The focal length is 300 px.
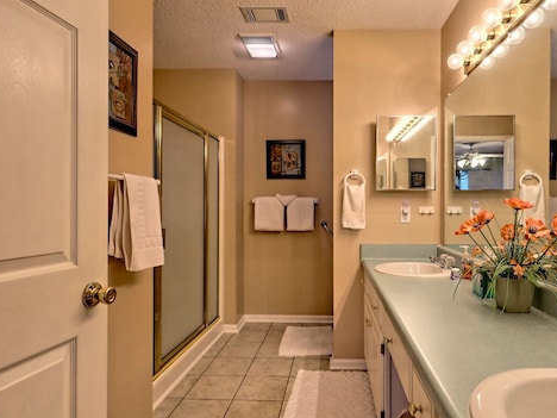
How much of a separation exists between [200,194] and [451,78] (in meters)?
2.10

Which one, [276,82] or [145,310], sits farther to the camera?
[276,82]

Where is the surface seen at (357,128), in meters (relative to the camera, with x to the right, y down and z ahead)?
(0.60, -0.60, 2.17)

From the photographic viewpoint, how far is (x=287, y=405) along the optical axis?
1824 mm

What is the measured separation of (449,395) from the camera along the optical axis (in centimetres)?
58

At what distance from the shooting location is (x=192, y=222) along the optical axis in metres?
2.52

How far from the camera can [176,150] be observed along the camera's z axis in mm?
2267

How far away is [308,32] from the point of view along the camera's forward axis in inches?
89.1

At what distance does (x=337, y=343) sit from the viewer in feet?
7.24

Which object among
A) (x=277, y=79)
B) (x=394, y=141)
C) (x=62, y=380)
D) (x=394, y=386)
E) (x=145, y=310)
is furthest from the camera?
(x=277, y=79)

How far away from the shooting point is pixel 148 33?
1.64m

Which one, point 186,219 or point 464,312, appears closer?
point 464,312

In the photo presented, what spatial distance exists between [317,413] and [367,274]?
84cm

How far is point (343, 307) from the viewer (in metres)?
2.20

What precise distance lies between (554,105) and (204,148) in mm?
2356

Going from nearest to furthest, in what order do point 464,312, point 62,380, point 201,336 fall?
point 62,380
point 464,312
point 201,336

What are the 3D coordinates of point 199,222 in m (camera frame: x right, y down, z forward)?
(-0.64, 0.11, 2.64)

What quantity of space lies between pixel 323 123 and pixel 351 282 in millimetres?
1733

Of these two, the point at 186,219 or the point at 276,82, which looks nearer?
the point at 186,219

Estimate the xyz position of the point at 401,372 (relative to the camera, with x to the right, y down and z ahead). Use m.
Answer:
(0.43, 0.56, 1.00)

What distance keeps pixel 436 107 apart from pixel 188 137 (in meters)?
1.87

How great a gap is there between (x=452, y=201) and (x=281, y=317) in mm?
2062

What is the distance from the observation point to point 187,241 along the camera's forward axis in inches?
96.6
